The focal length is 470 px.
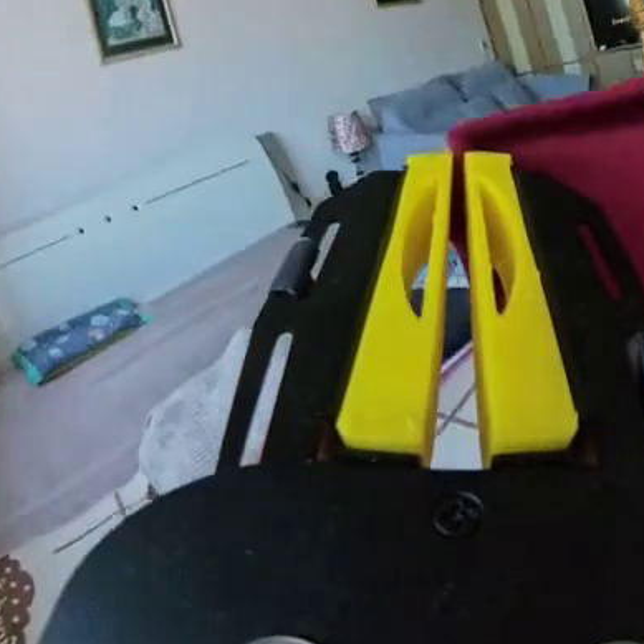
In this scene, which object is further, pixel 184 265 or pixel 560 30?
pixel 560 30

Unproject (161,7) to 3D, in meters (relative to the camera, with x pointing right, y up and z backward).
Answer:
(-1.043, 1.700, -2.239)

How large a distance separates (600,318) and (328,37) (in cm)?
337.7

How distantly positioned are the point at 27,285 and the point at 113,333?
0.563 m

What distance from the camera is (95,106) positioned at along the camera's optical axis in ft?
7.283

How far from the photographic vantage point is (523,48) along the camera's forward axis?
3787 millimetres

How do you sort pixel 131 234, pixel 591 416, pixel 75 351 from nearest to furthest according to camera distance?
pixel 591 416 < pixel 75 351 < pixel 131 234

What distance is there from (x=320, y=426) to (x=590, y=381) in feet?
0.140

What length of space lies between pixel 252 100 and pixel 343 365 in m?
2.942

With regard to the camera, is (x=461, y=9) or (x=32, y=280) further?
(x=461, y=9)

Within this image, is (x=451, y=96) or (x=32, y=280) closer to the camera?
(x=32, y=280)

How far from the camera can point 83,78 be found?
2.148 metres

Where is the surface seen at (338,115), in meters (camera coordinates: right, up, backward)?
(0.081, 1.402, -2.993)

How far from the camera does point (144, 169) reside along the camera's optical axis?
2.433m

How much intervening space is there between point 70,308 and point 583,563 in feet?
8.589

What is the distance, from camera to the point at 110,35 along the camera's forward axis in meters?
2.148

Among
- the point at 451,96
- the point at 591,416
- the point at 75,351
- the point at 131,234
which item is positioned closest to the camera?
the point at 591,416

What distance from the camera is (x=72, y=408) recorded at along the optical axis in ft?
5.329

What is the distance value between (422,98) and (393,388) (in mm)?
3493

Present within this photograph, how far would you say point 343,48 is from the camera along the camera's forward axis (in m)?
2.921

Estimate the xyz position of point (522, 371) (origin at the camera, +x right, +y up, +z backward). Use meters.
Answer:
(0.031, -0.009, -0.072)

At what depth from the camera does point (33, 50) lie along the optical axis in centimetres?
196.6

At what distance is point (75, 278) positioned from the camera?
230.2 cm
